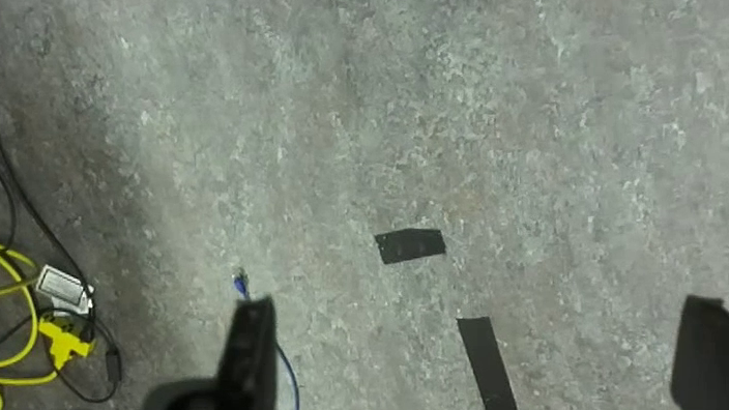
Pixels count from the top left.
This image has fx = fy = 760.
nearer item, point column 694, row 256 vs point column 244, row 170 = point column 694, row 256
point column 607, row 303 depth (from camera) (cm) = 106.6
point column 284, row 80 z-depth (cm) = 108.5
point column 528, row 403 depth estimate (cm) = 116.7
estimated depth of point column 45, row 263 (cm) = 135.3
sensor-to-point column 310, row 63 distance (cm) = 106.4
